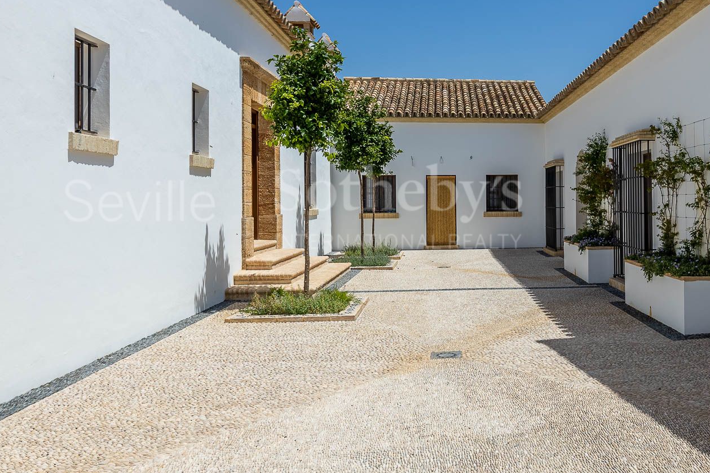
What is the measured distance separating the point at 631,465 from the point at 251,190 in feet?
24.5

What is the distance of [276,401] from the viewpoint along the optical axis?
4.49m

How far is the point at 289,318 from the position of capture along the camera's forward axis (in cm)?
742

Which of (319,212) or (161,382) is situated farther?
(319,212)

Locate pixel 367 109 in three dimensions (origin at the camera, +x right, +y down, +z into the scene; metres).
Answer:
(0.29, -3.07, 14.75)

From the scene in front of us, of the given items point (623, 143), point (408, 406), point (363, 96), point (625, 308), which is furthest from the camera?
point (363, 96)

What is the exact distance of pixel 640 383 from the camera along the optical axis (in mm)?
5030

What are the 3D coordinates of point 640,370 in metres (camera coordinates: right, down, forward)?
(2.34, 1.10, 5.40)

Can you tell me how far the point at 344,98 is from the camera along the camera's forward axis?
802 centimetres

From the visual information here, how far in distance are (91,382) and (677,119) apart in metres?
7.57

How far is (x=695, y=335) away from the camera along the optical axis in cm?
676

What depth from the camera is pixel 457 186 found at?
1797 centimetres

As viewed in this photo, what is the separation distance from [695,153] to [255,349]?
5.71 meters

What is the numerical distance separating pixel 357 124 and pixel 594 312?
18.0 feet

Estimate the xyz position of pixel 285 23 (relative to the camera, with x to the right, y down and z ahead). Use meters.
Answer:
(-1.31, -3.98, 11.21)

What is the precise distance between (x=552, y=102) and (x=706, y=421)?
13.0 m

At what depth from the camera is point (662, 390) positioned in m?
4.84

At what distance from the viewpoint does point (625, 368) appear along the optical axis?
5472 mm

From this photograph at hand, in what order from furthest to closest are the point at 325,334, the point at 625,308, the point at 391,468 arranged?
the point at 625,308, the point at 325,334, the point at 391,468

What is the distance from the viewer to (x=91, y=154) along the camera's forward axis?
16.8ft

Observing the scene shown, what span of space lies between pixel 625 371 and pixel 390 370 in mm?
1922

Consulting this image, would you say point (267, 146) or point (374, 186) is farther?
point (374, 186)

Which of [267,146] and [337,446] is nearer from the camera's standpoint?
[337,446]
